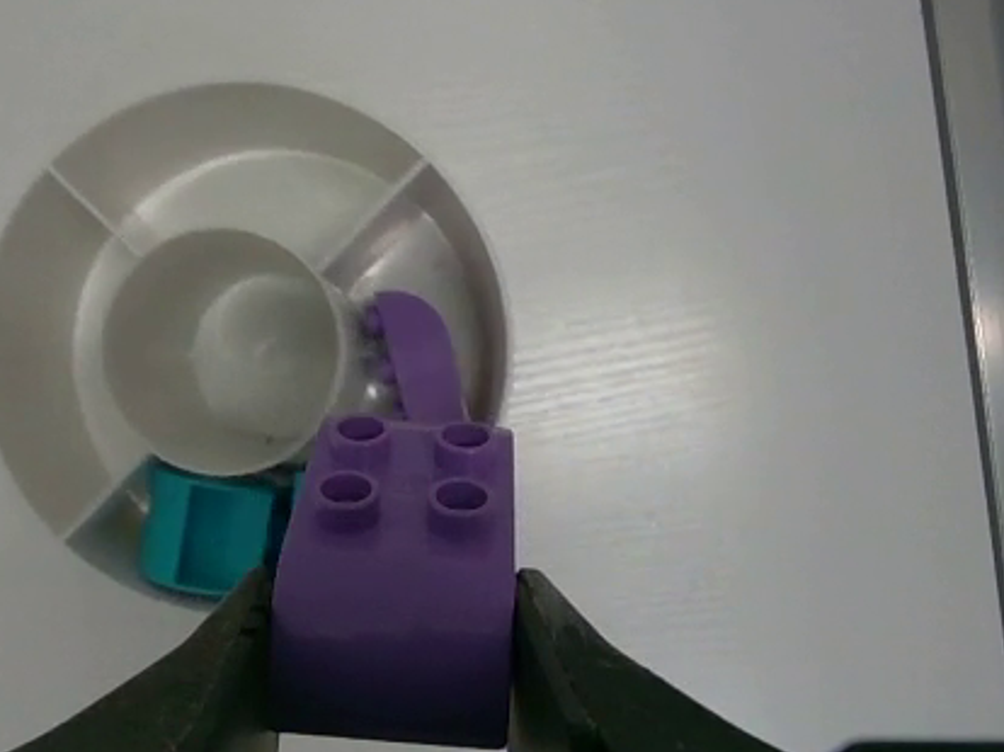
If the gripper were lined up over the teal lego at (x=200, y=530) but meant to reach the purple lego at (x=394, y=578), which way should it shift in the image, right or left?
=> Right.
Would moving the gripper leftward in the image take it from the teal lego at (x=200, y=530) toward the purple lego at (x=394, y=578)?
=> No.
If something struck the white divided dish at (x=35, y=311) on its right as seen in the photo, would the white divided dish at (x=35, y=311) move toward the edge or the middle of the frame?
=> The edge.
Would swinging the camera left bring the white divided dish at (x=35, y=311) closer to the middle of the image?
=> Yes.
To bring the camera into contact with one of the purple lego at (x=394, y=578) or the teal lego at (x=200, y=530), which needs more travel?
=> The teal lego.
